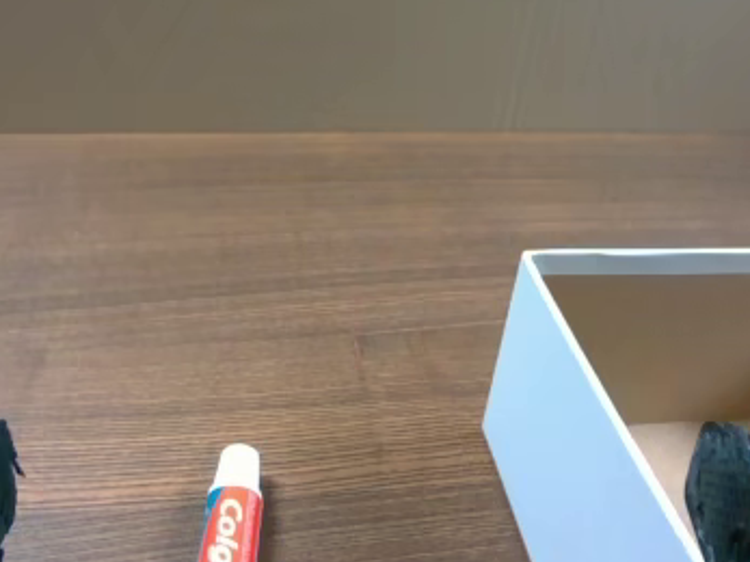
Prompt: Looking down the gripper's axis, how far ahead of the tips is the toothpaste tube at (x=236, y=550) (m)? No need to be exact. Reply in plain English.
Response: Measured along the approach axis, the fingertips are short of the toothpaste tube at (x=236, y=550) by 0.10 metres.

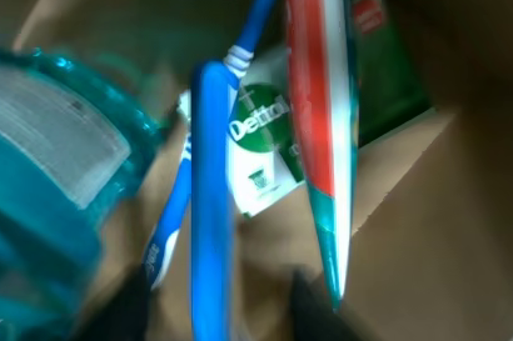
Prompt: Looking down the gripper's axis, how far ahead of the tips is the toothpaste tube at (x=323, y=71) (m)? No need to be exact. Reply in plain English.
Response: Measured along the approach axis, the fingertips are short of the toothpaste tube at (x=323, y=71) by 0.05 metres.

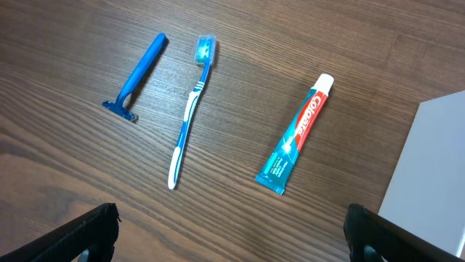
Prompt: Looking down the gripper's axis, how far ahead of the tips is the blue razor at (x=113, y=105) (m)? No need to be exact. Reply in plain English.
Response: Measured along the approach axis, the fingertips are short of the blue razor at (x=113, y=105) by 0.19 metres.

